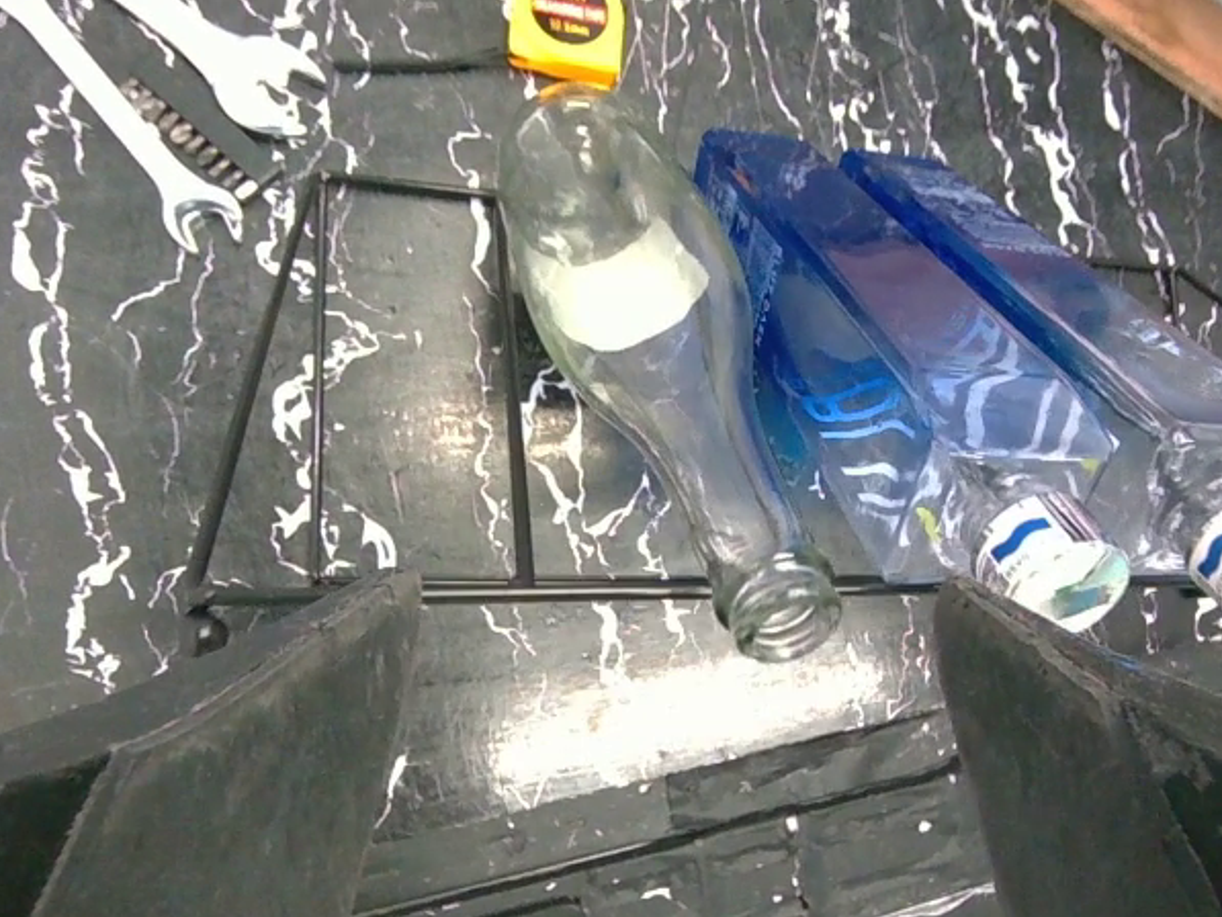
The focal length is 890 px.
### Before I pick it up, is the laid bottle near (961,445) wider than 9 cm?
no

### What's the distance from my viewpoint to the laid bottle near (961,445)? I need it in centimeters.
I'd estimate 24.0 cm.

